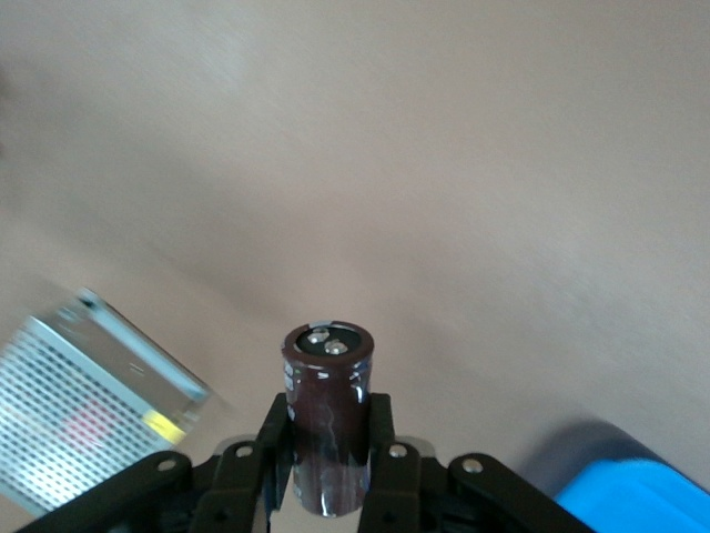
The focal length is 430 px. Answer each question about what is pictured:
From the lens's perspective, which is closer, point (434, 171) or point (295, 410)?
point (295, 410)

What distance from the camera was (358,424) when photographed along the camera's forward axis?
142 mm

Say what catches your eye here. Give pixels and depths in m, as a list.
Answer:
- tray [638, 501]: 0.292 m
- capacitor [328, 371]: 0.130 m

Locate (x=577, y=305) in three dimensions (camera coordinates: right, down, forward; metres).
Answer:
(0.134, 0.021, 0.261)

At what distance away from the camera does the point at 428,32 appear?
0.224 meters

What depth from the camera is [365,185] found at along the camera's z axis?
244 millimetres

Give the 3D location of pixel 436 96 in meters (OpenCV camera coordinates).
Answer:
(0.042, -0.095, 0.231)

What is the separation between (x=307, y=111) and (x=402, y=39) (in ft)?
0.204

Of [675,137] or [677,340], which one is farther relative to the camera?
[677,340]

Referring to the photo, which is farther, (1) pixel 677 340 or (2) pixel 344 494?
(1) pixel 677 340

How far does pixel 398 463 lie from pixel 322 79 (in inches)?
7.69

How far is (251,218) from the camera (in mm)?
249

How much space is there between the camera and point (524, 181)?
24.3cm

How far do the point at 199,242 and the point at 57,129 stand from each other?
0.098 meters

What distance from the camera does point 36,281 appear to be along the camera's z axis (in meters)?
0.260

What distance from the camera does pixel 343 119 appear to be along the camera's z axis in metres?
0.235

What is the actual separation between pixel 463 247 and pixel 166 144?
178 millimetres

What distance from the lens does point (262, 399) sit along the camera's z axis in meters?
0.278
